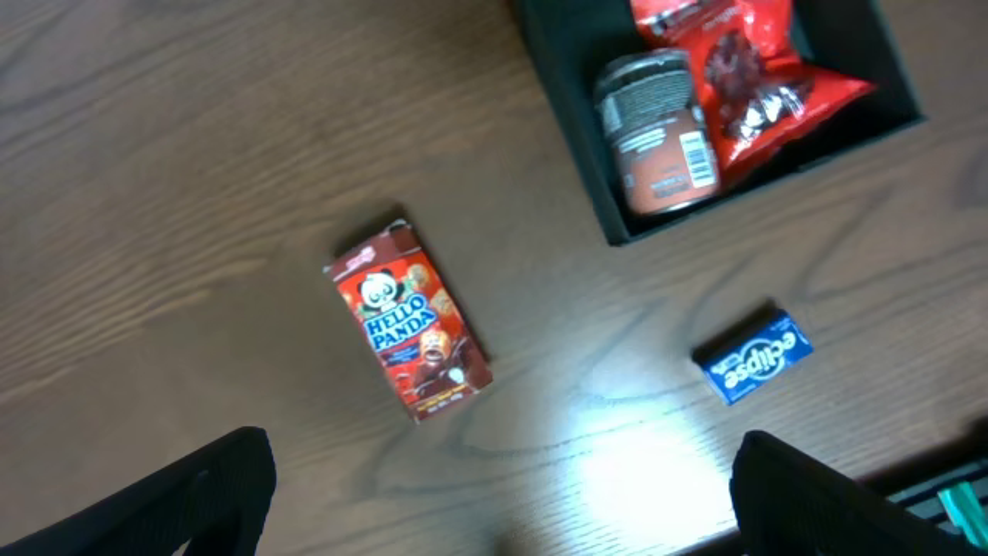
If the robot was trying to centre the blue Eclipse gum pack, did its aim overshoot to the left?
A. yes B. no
A.
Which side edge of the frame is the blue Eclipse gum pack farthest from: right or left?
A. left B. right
A.
